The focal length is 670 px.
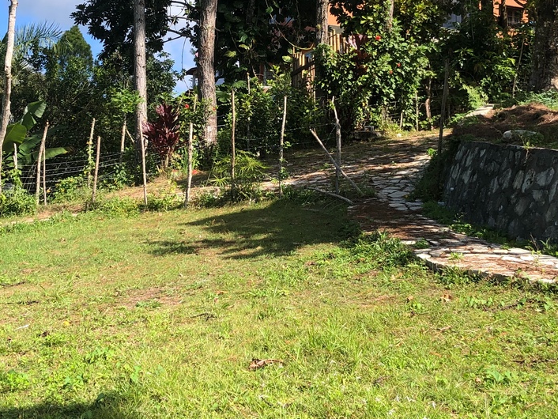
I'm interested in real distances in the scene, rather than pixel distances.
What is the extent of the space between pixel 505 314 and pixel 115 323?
3250 millimetres

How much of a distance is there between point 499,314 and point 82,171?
497 inches

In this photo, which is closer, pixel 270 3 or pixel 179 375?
pixel 179 375

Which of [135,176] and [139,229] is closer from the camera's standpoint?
[139,229]

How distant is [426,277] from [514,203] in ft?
6.47

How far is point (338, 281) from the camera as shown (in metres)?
6.69

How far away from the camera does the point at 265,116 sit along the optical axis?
1638 centimetres

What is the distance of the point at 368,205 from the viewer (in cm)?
1022

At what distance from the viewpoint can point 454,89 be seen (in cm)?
1729

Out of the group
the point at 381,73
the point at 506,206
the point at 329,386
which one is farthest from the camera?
the point at 381,73

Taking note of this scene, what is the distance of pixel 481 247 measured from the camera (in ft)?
23.3

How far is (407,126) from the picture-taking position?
17208 mm

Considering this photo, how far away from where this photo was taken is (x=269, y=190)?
12.5m

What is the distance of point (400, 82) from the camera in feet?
54.5

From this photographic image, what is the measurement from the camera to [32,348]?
18.0 feet

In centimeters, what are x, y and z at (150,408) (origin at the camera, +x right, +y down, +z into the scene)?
(-77, 117, 410)

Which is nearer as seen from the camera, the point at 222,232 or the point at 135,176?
the point at 222,232

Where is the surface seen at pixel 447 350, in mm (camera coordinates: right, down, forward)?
(1134, 938, 4677)

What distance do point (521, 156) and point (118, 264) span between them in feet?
16.7

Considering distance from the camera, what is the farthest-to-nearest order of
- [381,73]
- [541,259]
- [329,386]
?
[381,73] > [541,259] > [329,386]

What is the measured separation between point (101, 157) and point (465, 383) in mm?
13670

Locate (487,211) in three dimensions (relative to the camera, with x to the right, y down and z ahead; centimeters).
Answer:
(254, 1, 832)

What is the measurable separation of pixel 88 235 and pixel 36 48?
973cm
